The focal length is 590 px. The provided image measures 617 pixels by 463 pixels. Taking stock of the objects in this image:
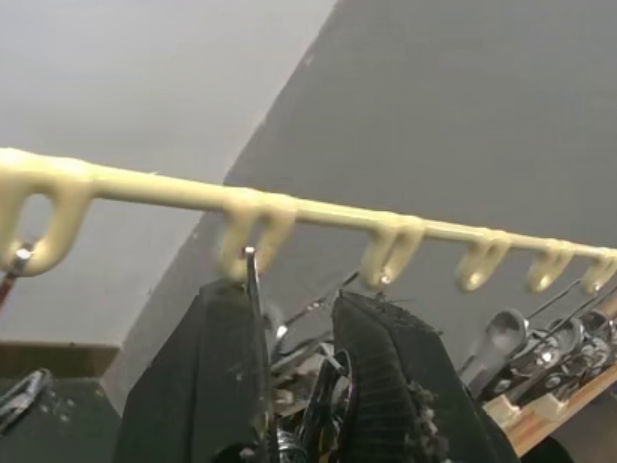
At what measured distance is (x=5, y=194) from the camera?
0.08 meters

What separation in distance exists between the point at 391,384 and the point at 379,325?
0.038ft

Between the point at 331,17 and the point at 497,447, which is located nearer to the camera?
the point at 497,447

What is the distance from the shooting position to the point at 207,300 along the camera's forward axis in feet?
0.28

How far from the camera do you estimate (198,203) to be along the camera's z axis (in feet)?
0.33

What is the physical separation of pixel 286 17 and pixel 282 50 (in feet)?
0.16

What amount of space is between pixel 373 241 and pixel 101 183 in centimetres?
6.1

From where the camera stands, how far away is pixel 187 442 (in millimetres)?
61

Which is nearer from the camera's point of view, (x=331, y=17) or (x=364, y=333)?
(x=364, y=333)

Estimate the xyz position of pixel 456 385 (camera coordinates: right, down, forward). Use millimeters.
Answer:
(18, 19, 76)

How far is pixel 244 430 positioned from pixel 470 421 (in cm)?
2.7

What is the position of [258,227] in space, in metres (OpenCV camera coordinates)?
(-0.009, -0.001, 0.107)

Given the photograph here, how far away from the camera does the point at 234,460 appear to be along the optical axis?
6.1 cm

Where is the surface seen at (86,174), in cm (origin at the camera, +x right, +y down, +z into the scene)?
(-3.4, -0.9, 8.9)

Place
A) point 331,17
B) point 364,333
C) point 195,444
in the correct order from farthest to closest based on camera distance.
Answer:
point 331,17 → point 364,333 → point 195,444

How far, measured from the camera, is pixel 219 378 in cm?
6.9

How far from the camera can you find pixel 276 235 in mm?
106

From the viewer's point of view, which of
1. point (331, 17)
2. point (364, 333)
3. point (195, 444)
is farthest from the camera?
point (331, 17)

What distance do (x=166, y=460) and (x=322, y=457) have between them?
3.9cm

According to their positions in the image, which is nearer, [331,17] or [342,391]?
[342,391]

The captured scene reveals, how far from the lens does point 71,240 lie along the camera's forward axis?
0.312 feet

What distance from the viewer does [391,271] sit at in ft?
0.44
